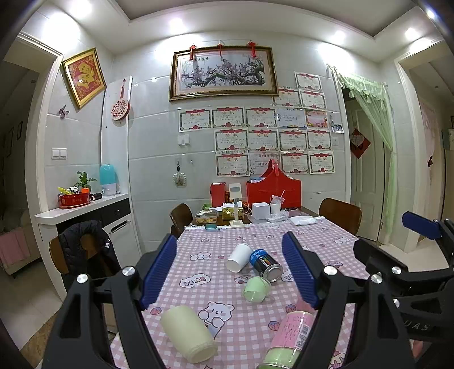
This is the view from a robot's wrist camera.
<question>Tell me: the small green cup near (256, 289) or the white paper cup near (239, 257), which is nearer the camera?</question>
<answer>small green cup</answer>
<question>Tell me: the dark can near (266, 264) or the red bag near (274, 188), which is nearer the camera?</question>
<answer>dark can</answer>
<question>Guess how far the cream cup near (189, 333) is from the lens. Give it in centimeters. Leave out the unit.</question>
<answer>21.6</answer>
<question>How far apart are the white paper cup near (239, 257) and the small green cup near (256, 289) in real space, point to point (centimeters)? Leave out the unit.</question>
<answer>16.3</answer>
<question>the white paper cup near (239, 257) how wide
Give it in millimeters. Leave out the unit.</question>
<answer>59</answer>
